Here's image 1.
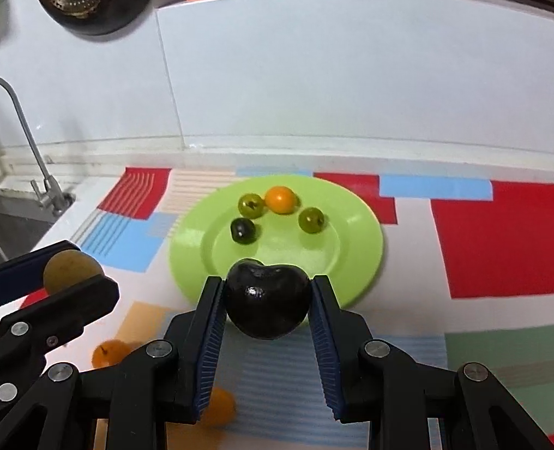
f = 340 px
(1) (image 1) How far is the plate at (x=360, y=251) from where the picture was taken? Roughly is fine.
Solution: 13 inches.
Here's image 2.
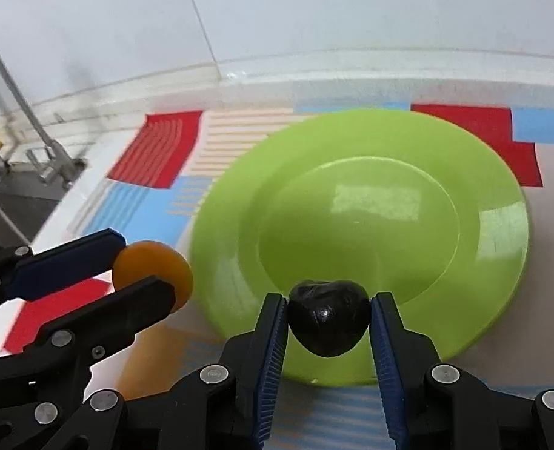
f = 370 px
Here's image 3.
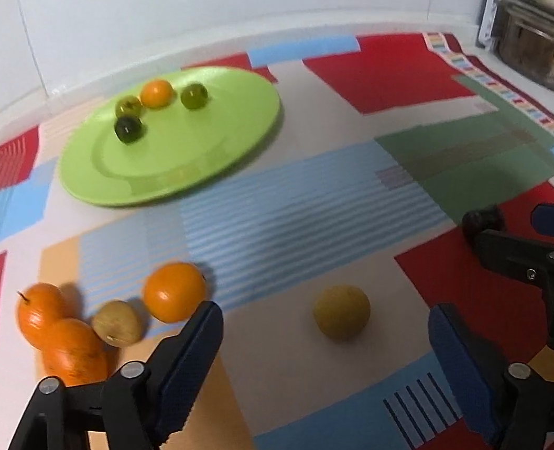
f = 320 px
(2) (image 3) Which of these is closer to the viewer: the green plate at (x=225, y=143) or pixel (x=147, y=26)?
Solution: The green plate at (x=225, y=143).
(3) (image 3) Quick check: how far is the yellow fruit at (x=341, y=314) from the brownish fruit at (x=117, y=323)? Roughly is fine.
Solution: 4 inches.
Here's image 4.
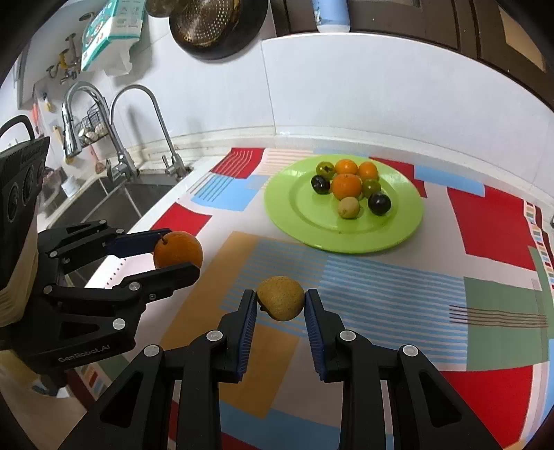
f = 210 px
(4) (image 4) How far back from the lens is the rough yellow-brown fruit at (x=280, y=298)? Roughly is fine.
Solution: 4 inches.
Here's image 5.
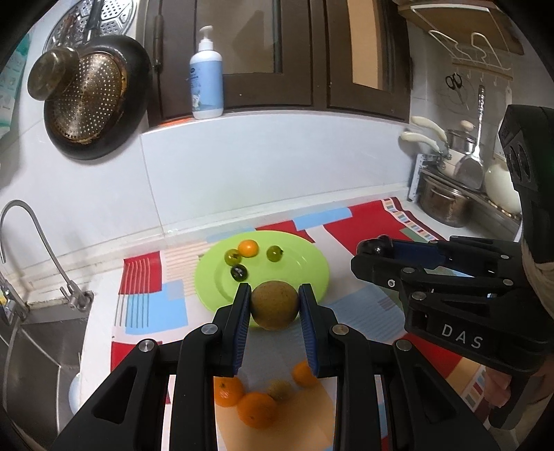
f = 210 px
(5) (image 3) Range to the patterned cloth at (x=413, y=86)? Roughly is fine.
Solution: 13 inches.
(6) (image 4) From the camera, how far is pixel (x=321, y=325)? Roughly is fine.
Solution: 3 inches.
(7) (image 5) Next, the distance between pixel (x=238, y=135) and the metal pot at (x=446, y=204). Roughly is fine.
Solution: 23 inches.
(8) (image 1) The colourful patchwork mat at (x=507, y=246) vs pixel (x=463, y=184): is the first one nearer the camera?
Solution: Yes.
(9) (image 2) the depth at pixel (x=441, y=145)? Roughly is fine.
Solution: 10 inches.
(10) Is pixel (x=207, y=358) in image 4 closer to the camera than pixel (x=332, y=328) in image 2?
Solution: Yes.
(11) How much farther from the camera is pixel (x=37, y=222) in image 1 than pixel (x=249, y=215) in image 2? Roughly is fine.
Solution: 8 inches.
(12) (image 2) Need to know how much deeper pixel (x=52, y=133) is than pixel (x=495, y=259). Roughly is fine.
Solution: 13 inches.
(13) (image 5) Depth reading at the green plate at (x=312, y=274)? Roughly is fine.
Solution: 13 inches.
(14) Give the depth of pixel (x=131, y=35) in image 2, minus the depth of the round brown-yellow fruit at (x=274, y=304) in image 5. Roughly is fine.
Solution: 10 inches.
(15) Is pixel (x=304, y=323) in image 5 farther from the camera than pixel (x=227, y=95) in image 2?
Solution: No.
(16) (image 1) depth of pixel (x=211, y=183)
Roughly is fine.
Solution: 18 inches.
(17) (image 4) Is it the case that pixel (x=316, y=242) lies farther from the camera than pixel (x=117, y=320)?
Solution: Yes.
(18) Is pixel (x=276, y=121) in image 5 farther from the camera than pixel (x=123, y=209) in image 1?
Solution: No.
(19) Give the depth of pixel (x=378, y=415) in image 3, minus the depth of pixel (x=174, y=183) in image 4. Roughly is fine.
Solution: -13 inches.
